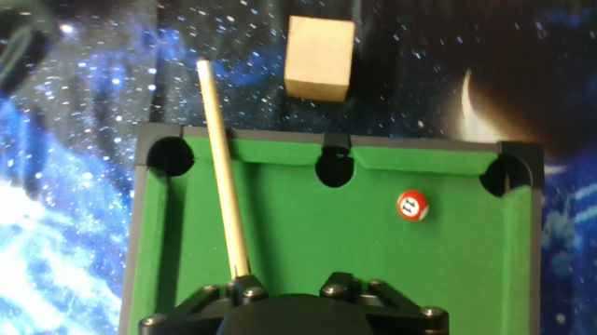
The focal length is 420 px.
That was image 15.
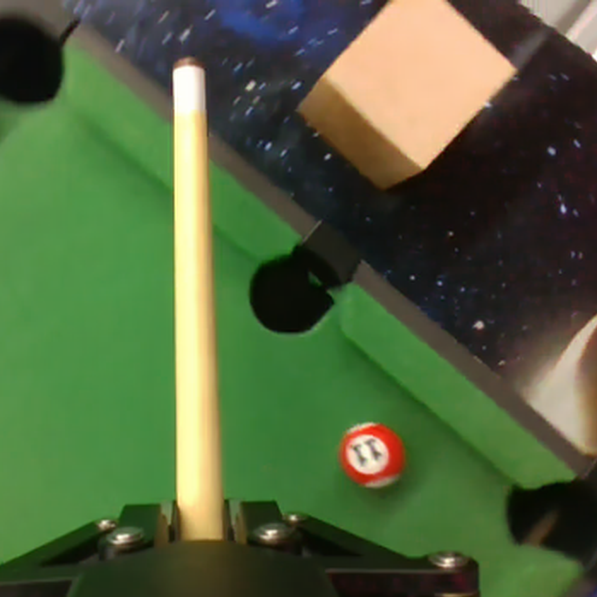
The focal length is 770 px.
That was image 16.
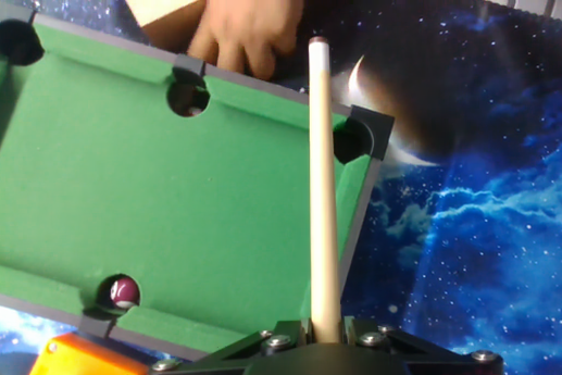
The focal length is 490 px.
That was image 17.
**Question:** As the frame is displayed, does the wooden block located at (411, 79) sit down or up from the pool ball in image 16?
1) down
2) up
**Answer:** 2

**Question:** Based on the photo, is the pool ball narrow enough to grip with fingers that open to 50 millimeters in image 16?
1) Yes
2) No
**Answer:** 1

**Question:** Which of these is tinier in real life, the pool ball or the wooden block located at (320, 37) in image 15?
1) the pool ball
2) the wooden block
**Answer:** 1

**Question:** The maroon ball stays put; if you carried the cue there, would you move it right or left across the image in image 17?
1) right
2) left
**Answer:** 2

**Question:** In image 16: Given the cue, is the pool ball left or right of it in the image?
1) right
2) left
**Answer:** 1

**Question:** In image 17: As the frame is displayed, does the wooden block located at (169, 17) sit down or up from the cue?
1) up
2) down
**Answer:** 1

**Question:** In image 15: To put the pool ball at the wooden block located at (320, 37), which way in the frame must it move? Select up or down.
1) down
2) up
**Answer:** 2

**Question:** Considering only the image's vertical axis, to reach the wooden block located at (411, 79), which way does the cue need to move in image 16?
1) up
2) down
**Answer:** 1

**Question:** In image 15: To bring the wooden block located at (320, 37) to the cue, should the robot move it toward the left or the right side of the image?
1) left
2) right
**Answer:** 1

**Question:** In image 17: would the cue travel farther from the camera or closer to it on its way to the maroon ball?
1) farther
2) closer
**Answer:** 1

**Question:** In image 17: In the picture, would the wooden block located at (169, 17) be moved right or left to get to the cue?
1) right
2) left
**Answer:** 1

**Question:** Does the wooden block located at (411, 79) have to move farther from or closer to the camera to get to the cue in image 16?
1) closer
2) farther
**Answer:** 1

